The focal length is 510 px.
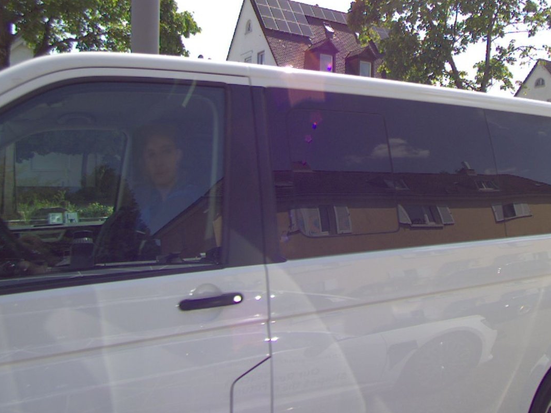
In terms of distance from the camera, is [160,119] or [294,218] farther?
[294,218]

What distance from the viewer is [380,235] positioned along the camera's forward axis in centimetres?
189

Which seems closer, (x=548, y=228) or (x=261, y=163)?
(x=261, y=163)

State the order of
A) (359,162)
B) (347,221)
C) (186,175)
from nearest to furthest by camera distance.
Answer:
(186,175) < (347,221) < (359,162)

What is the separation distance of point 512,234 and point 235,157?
1.28 m

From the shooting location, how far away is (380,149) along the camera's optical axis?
1.99 metres

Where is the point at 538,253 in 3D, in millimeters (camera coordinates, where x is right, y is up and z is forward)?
(1194, -206, 2279)

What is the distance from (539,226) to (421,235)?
2.29 feet

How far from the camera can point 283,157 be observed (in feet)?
6.74

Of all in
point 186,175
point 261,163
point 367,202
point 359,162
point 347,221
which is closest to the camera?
point 186,175

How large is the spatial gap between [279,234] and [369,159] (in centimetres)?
54

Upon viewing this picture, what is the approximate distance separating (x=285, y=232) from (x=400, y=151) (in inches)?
24.2

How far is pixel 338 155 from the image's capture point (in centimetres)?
247

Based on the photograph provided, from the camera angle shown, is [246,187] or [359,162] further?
[359,162]

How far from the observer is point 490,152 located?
229 centimetres

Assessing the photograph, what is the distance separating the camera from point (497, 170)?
2.15m

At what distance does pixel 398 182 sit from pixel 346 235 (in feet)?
0.95

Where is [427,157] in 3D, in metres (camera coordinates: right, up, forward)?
(0.63, 0.19, 2.09)

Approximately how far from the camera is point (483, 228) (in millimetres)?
2167

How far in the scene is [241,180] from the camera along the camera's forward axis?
163cm

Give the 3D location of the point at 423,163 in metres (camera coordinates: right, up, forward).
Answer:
(0.60, 0.17, 2.05)

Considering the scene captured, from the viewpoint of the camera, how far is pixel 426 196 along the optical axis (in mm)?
2059

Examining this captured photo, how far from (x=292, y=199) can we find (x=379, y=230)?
2.04 ft
